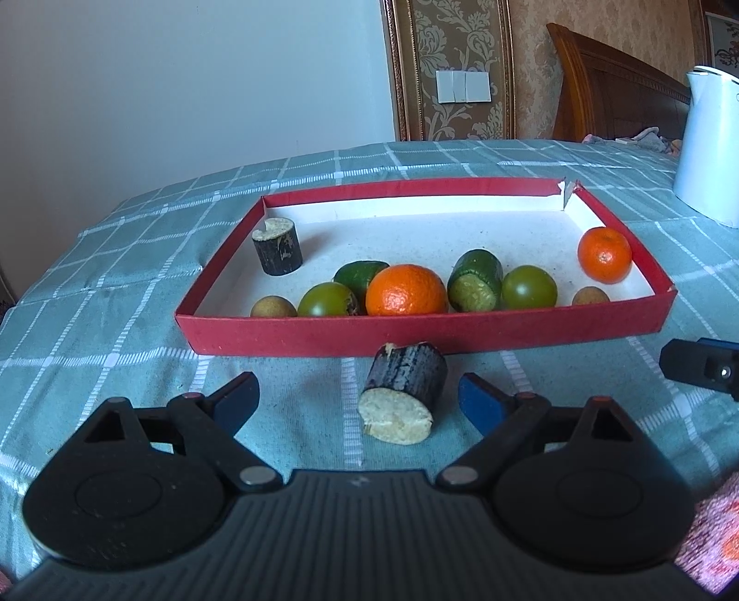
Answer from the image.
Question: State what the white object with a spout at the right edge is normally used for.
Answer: It looks like a jug or kettle, which is normally used for holding and pouring liquids.

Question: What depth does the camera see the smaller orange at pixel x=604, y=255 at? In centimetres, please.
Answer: 19.9 cm

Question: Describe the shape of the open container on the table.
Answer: It is a shallow rectangle with low sides.

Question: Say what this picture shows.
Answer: A black two-fingered gripper is in front of a dark-skinned, pale-fleshed cut piece on a checked cloth, with a red-edged box of fruit and vegetable pieces behind it.

